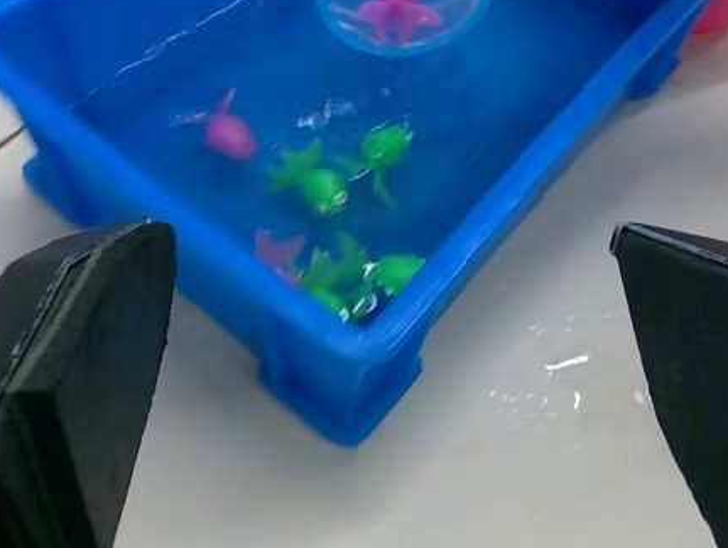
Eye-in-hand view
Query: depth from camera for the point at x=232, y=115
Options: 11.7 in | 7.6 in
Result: 11.7 in
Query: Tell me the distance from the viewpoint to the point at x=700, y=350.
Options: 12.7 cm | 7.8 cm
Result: 7.8 cm
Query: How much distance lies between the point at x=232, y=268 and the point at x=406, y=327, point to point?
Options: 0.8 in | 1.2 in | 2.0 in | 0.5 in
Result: 2.0 in
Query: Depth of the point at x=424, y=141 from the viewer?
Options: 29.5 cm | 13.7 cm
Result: 29.5 cm
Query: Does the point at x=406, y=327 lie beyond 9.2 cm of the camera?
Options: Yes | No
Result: Yes
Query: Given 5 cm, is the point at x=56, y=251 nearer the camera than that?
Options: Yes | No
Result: No
